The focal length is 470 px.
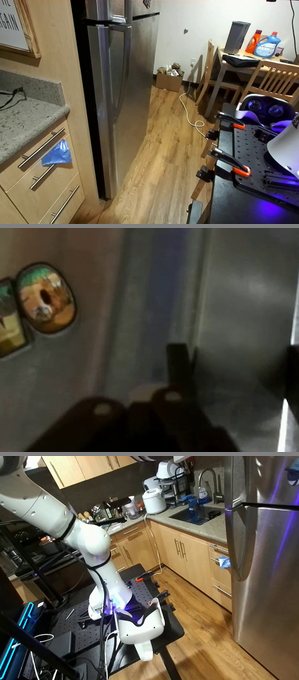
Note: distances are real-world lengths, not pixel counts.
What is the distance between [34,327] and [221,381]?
86mm

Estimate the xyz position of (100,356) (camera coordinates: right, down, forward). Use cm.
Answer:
(-2.2, 0.8, 21.2)

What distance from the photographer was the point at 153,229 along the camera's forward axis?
224 millimetres

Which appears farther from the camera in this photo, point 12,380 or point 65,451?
point 12,380

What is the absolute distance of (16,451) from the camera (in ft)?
0.661

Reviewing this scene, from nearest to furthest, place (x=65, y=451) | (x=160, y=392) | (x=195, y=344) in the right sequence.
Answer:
(x=65, y=451)
(x=160, y=392)
(x=195, y=344)

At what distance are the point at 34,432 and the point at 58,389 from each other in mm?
21

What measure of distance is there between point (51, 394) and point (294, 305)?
0.357 ft

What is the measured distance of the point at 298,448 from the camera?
0.690 ft

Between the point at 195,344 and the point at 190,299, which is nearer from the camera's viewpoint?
the point at 195,344

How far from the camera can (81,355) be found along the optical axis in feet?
0.692

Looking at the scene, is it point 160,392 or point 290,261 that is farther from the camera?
point 290,261

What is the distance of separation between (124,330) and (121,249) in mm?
39

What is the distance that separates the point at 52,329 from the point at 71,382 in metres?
0.025

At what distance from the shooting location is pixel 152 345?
0.702 ft

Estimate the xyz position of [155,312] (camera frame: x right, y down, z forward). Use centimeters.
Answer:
(0.3, -1.3, 21.7)

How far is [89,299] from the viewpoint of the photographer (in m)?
0.216

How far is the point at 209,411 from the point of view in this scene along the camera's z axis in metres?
0.165

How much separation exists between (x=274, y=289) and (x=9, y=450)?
12.7 centimetres

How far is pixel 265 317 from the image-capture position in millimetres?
172

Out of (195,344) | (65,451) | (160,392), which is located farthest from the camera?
(195,344)

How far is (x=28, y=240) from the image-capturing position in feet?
0.718

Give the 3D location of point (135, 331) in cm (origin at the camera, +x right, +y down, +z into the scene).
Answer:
(-0.6, -0.4, 21.5)
